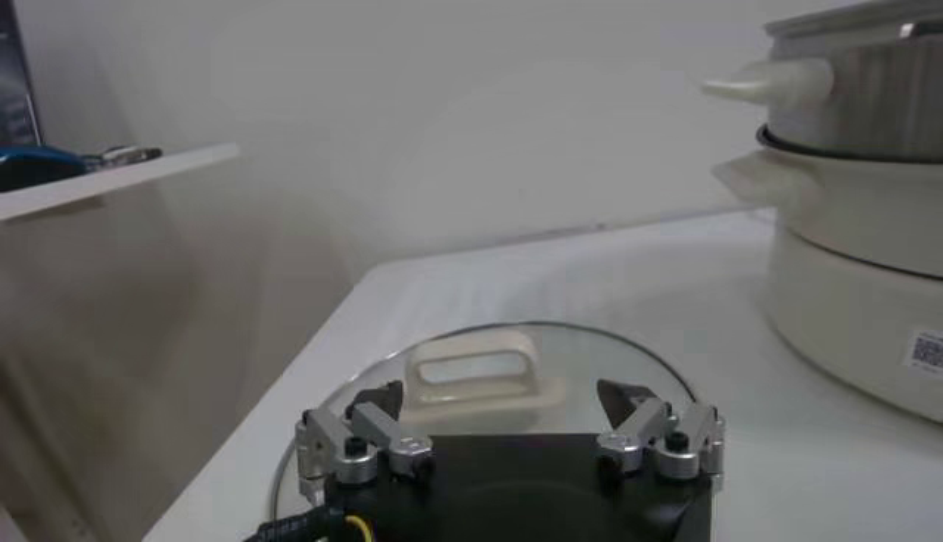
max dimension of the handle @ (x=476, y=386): 0.09 metres
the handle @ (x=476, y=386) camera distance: 0.32 metres
